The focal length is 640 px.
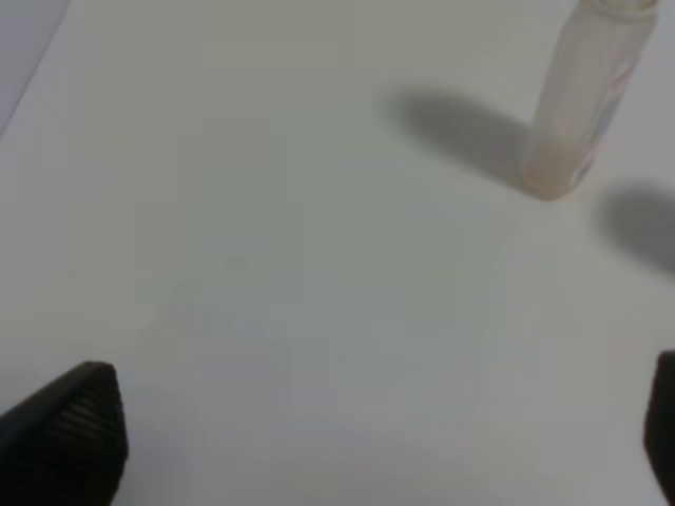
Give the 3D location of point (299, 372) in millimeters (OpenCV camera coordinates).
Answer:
(-26, 69, 380)

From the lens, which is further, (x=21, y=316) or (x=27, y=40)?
(x=27, y=40)

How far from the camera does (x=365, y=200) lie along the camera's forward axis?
45.7 centimetres

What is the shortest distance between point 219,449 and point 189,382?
4.6 centimetres

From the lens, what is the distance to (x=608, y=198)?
0.463m

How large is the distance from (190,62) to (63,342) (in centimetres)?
26.7

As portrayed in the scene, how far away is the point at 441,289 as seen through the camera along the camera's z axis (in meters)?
0.416

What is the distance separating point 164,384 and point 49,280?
110mm

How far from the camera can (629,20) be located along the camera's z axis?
1.158 feet

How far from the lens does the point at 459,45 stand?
563mm

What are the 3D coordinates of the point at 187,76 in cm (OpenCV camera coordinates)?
(-12.9, -14.9, 53.2)

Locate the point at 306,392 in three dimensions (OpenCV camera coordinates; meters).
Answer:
(-0.022, 0.079, 0.373)

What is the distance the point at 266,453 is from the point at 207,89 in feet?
1.002

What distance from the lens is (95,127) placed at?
49.5 centimetres

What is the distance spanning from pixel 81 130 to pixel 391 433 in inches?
12.91

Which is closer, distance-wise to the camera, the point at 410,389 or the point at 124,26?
the point at 410,389

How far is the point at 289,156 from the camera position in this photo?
0.480 meters

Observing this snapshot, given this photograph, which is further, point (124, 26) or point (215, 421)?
point (124, 26)

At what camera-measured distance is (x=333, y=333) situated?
0.396 meters

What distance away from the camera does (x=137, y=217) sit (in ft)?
1.460

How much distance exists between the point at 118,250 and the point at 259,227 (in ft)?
0.310
